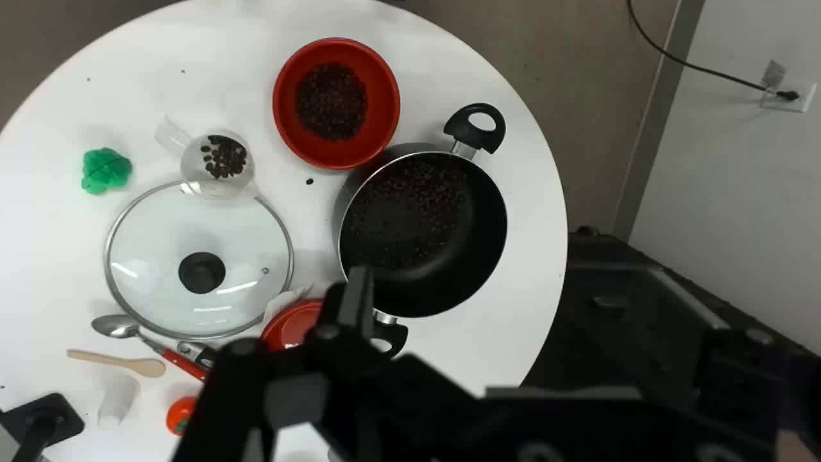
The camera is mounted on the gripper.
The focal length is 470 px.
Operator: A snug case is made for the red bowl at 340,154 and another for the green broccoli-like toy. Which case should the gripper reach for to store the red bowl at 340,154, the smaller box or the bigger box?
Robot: The bigger box.
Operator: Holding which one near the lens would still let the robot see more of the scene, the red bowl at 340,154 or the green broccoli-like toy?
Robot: The green broccoli-like toy.
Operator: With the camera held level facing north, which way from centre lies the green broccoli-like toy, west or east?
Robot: West.
